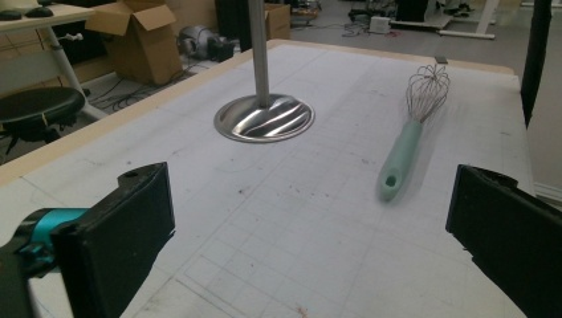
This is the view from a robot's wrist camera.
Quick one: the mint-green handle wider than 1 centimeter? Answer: yes
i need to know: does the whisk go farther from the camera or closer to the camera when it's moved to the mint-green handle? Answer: closer
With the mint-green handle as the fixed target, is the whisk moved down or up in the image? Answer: down
